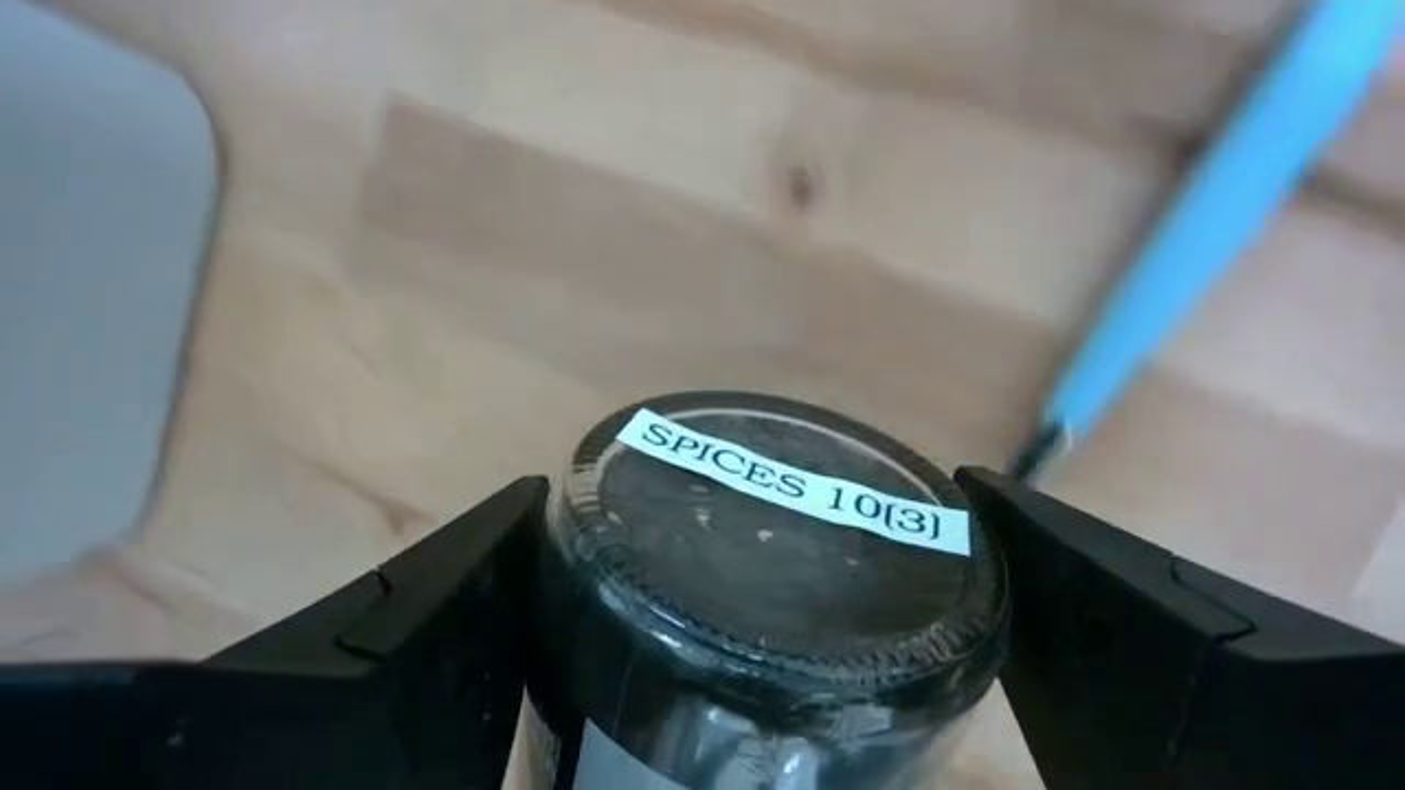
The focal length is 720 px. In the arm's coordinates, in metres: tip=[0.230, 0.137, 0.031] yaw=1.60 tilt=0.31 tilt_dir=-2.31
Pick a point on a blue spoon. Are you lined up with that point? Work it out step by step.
Blue spoon: pixel (1197, 231)
Spot straight below the gripper: (767, 516)
Offset right in the image ≈ 0.070 m
Offset up in the image ≈ 0.045 m
Image right, in the arm's axes = (cos(yaw), sin(yaw)) = (cos(1.60), sin(1.60)) = (-0.029, 1.000)
Image up, in the arm's axes = (-sin(yaw), cos(yaw)) = (-1.000, -0.029)
Move = offset right × image right + offset up × image up = 0.070 × (-0.029, 1.000) + 0.045 × (-1.000, -0.029) = (-0.047, 0.069) m
Goal = tip + move = (0.230, 0.137) + (-0.047, 0.069) = (0.183, 0.206) m
Distance to move = √((-0.047)² + 0.069²) = 0.083 m
Lined up (within 0.02 m)? 0.083 ≥ 0.02, so no
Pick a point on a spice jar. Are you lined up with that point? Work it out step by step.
Spice jar: pixel (769, 560)
Spot straight below the gripper: (767, 516)
Offset right in the image ≈ 0.004 m
Offset up in the image ≈ 0.005 m, after correcting for the viewing angle (in raw pixels, the point is below the landing spot)
Image right, in the arm's axes = (cos(yaw), sin(yaw)) = (cos(1.60), sin(1.60)) = (-0.029, 1.000)
Image up, in the arm's axes = (-sin(yaw), cos(yaw)) = (-1.000, -0.029)
Move = offset right × image right + offset up × image up = 0.004 × (-0.029, 1.000) + 0.005 × (-1.000, -0.029) = (-0.005, 0.004) m
Goal = tip + move = (0.230, 0.137) + (-0.005, 0.004) = (0.225, 0.141) m
Distance to move = √((-0.005)² + 0.004²) = 0.006 m
Lined up (within 0.02 m)? 0.006 < 0.02, so yes
